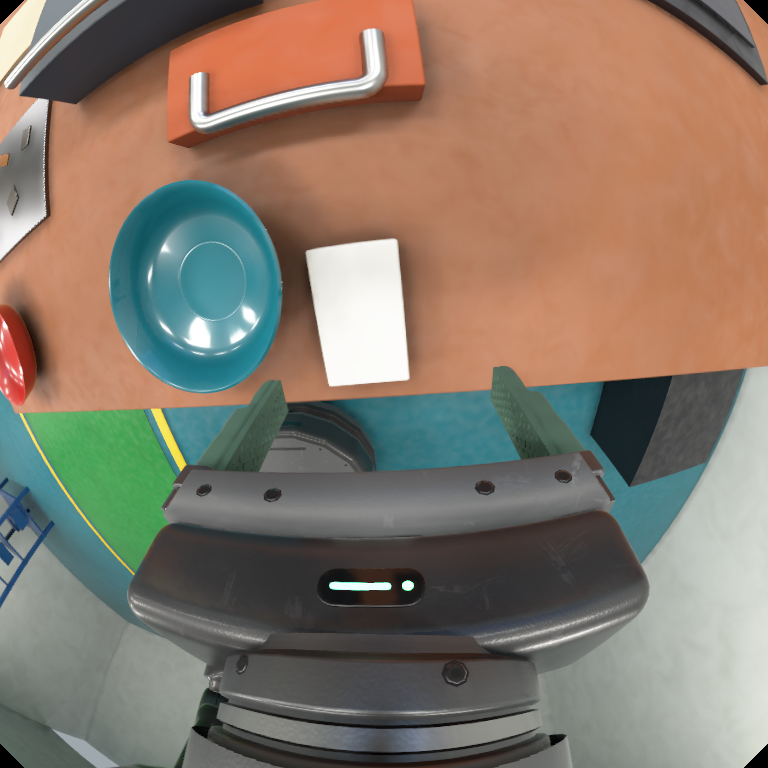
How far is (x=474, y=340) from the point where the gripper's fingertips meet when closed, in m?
0.11

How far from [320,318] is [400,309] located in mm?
54

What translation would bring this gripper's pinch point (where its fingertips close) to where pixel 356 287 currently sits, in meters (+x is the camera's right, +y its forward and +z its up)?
(-0.019, 0.035, 0.066)

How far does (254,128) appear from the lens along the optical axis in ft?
0.54

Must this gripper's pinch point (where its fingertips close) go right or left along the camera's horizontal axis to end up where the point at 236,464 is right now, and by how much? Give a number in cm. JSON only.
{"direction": "left", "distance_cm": 5.6}

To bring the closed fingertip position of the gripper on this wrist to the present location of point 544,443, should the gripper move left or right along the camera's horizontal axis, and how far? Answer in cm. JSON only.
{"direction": "right", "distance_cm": 5.4}

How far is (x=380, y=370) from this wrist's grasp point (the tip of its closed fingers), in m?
0.06

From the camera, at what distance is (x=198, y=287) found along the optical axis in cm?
21.4

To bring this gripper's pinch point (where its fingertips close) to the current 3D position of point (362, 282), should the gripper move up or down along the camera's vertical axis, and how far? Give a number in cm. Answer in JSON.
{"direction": "up", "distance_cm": 6.9}

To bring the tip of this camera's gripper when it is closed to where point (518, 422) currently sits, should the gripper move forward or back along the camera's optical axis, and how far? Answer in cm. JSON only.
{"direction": "back", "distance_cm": 4.2}

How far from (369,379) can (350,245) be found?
9.5 cm

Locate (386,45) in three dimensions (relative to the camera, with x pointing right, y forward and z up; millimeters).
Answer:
(2, 116, 211)

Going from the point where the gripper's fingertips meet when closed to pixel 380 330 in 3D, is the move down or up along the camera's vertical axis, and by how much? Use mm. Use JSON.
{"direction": "up", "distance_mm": 39}

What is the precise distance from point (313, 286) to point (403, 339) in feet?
0.23

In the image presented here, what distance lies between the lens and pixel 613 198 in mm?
178

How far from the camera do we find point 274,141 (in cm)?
17.1

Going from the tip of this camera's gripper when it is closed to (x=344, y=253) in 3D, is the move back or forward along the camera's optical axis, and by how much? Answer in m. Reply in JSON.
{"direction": "forward", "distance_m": 0.025}

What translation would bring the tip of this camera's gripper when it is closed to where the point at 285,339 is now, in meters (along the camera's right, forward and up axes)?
(-0.080, 0.078, 0.038)

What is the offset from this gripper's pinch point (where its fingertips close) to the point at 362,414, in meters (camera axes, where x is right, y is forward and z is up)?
(-0.083, 1.032, -0.112)

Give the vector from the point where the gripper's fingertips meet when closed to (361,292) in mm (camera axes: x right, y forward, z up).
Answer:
(-16, 37, 63)
